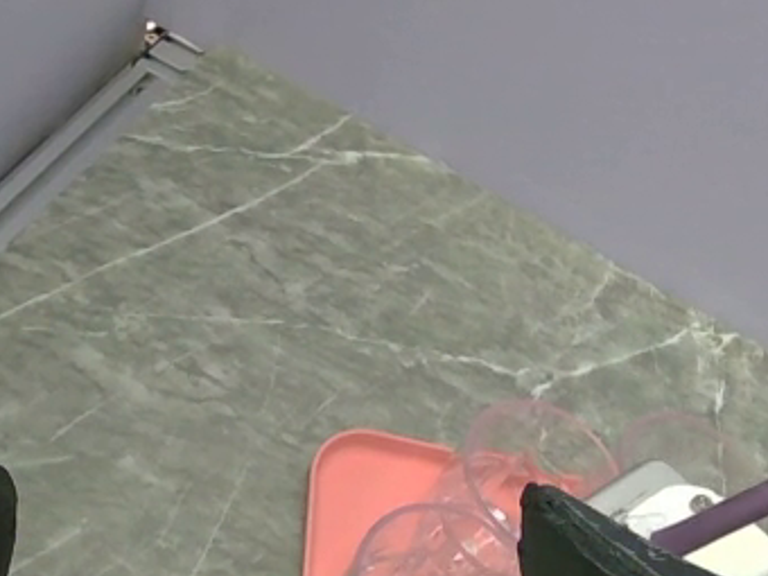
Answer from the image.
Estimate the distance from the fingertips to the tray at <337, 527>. Approximately 32.5 centimetres.
